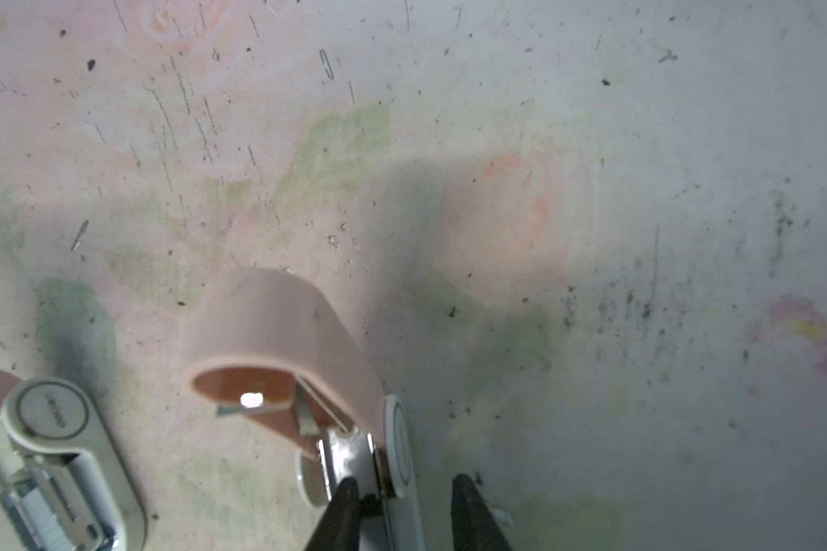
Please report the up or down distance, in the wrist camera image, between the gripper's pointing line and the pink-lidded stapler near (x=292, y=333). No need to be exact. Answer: 2 inches up
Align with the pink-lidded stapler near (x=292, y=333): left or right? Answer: Left
